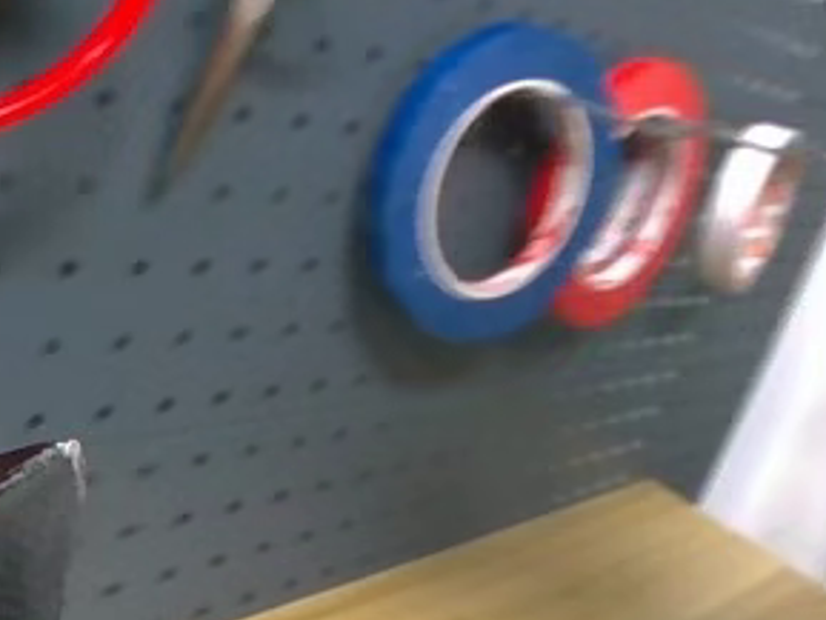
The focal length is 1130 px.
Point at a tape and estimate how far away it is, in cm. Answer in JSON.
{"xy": [510, 61], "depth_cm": 38.1}
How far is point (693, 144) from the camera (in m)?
0.498
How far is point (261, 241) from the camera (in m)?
0.354
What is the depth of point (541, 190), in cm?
43.7
